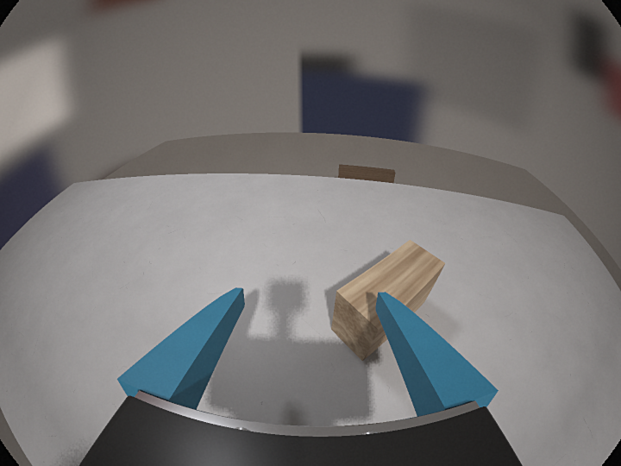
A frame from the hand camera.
1. Tell me which of the point at (94, 220) and the point at (372, 284) is more distant from the lens. Answer in JSON.
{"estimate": "point at (94, 220)"}
2. closest to cam between the point at (385, 330) and the block located at (389, 278)? Answer in JSON.
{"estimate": "point at (385, 330)"}
3. Report the depth value at the point at (200, 223). (in cm) Round it. Answer in JSON.
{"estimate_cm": 35}
4. Tell me the distance from the viewpoint to the point at (377, 217). (in cm) Round it. Answer in JSON.
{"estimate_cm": 36}
5. What's the distance from my viewpoint to the point at (99, 263)? (in cm) Round it. Answer in JSON.
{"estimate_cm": 27}
6. How far away from the viewer does the point at (259, 346) sit? (in cm) Round it. Answer in JSON.
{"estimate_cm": 19}
7. Estimate the true distance between the point at (385, 330) and the block located at (389, 278). (in cm) Round it. Answer in JSON.
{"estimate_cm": 7}
